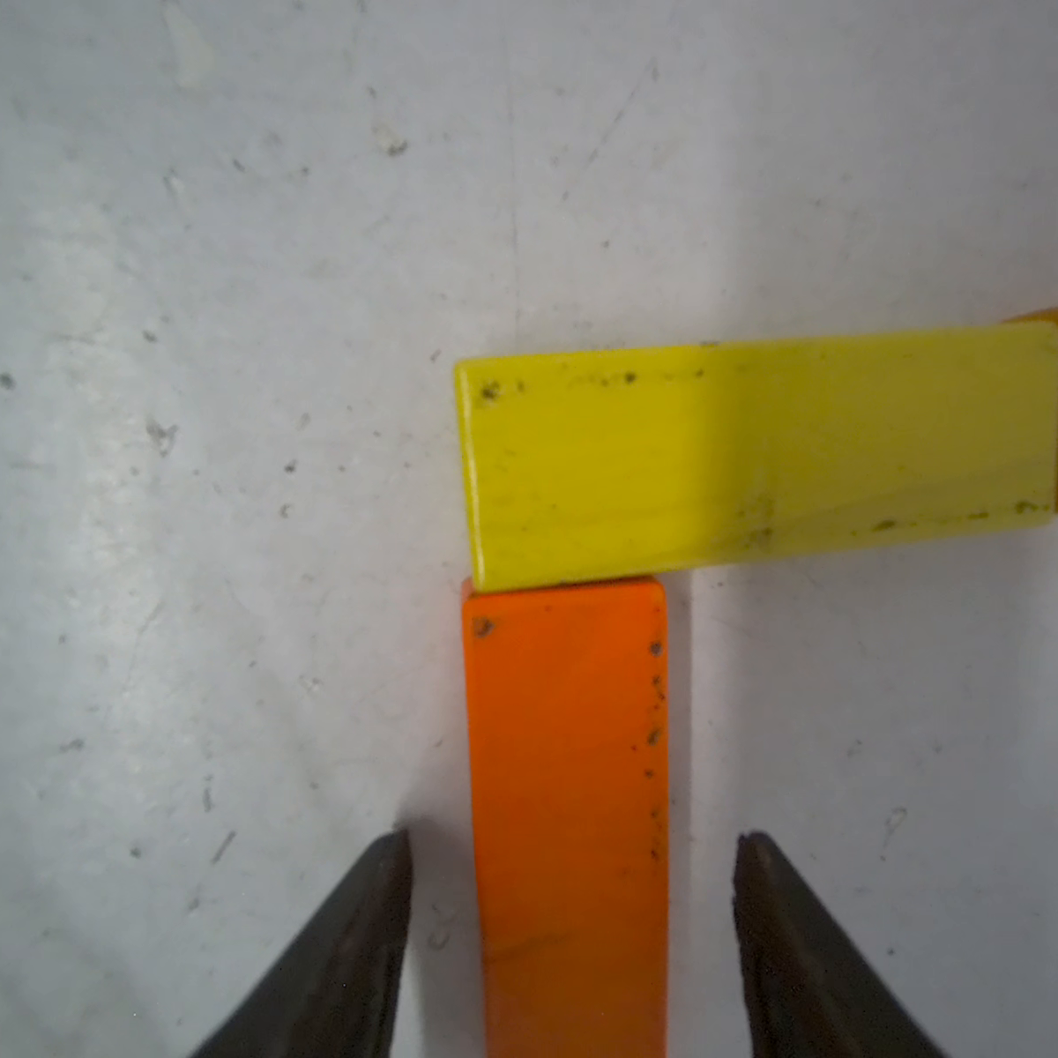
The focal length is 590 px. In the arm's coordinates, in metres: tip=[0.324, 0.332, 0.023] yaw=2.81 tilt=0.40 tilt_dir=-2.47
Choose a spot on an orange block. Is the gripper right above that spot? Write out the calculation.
Orange block: pixel (569, 779)
Going straight down, the gripper lands at: (576, 867)
Offset right in the image ≈ -0.003 m
Offset up in the image ≈ 0.019 m
Image right, in the arm's axes = (cos(yaw), sin(yaw)) = (cos(2.81), sin(2.81)) = (-0.946, 0.326)
Image up, in the arm's axes = (-sin(yaw), cos(yaw)) = (-0.326, -0.946)
Move = offset right * image right + offset up * image up = -0.003 * (-0.946, 0.326) + 0.019 * (-0.326, -0.946) = (-0.003, -0.019) m
Target = tip + move = (0.324, 0.332) + (-0.003, -0.019) = (0.321, 0.313) m
Distance to move = sqrt((-0.003)^2 + (-0.019)^2) = 0.019 m
Lined up (within 0.02 m)? 0.019 < 0.02, so yes
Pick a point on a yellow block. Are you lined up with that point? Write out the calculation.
Yellow block: pixel (756, 459)
Going straight down, the gripper lands at: (576, 867)
Offset right in the image ≈ 0.022 m
Offset up in the image ≈ 0.061 m
Image right, in the arm's axes = (cos(yaw), sin(yaw)) = (cos(2.81), sin(2.81)) = (-0.946, 0.326)
Image up, in the arm's axes = (-sin(yaw), cos(yaw)) = (-0.326, -0.946)
Move = offset right * image right + offset up * image up = 0.022 * (-0.946, 0.326) + 0.061 * (-0.326, -0.946) = (-0.041, -0.051) m
Target = tip + move = (0.324, 0.332) + (-0.041, -0.051) = (0.283, 0.281) m
Distance to move = sqrt((-0.041)^2 + (-0.051)^2) = 0.065 m
Lined up (within 0.02 m)? 0.065 >= 0.02, so no
